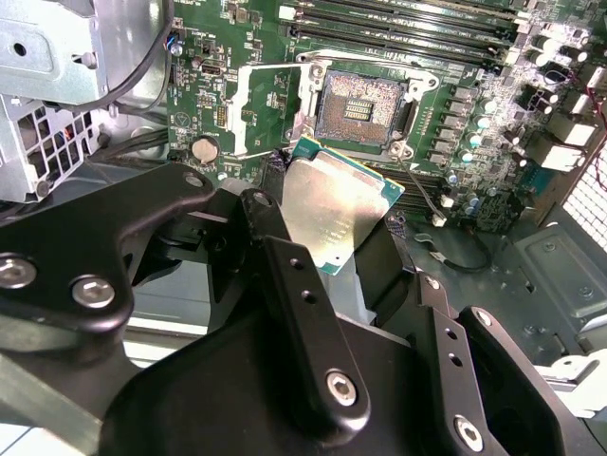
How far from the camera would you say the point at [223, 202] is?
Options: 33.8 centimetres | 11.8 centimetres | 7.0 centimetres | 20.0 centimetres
11.8 centimetres
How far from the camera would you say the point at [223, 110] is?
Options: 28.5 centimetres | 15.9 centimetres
28.5 centimetres
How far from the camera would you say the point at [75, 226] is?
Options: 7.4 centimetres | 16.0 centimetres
7.4 centimetres
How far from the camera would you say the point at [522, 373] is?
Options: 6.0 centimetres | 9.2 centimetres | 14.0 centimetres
9.2 centimetres
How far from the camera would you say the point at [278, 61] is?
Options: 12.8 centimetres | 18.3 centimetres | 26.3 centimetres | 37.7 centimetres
26.3 centimetres
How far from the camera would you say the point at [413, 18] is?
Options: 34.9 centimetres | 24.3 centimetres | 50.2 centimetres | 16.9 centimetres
24.3 centimetres
